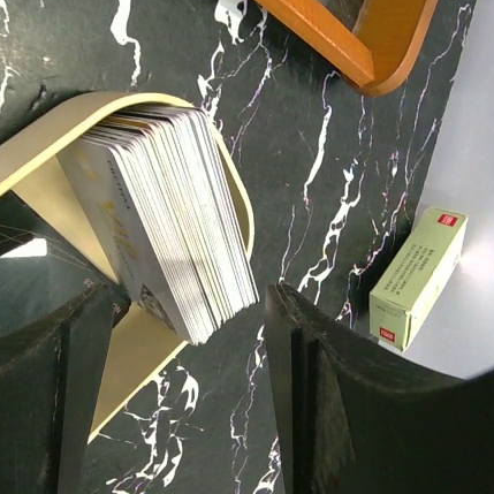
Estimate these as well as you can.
Prompt: left or right of the gripper, the tan oval tray at column 23, row 166?
Response: left

Prompt: What is the depth gap between the gripper fingertips and the tan oval tray at column 23, row 166, along the approach direction only?
Response: approximately 1.9 centimetres

